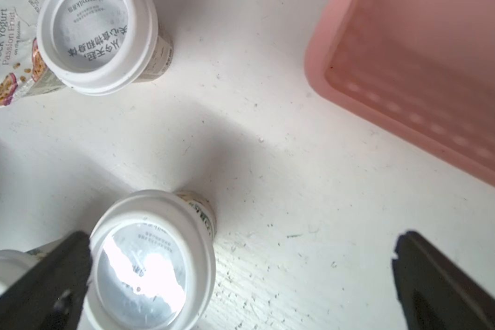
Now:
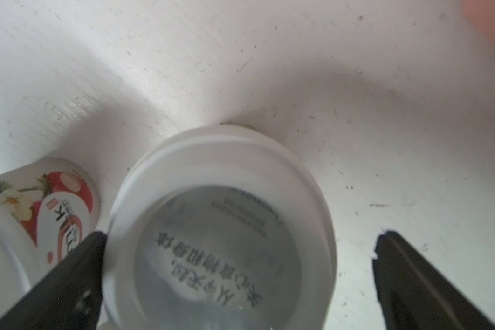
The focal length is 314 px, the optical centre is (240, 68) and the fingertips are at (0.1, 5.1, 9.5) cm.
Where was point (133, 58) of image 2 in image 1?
[116, 158]
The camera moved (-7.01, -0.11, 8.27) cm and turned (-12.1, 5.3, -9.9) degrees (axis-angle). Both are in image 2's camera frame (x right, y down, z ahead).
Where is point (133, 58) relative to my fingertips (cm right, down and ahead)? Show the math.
In image 1: (116, 158)
Lens distortion: small
With the camera's turn undone = (116, 158) rotated by (12.1, -5.3, 9.9) degrees = (77, 67)
Parallax in x = 77 - 133 = -56 px
Pixels from centre = 77 - 240 = -163 px
Depth = (focal length · move right - pixels from centre · move ahead) / parallax = (314 · (-7.01) - (-163) · 8.27) / (-56) = (-2201.14 - (-1348.01)) / (-56) = -853.13 / (-56) = 15.2 cm
Right of the camera = (x - centre x) · depth / focal length = (133 - 240) · 15.2 / 314 = -5.2 cm
Down from the camera = (y - centre y) · depth / focal length = (58 - 68) · 15.2 / 314 = -0.5 cm
From the fingertips = (right, down, depth) - fingertips = (-5.2, -0.5, 15.2) - (0.1, 5.1, 9.5) = (-5.3, -5.6, 5.7) cm
Is that point where the fingertips would close? no
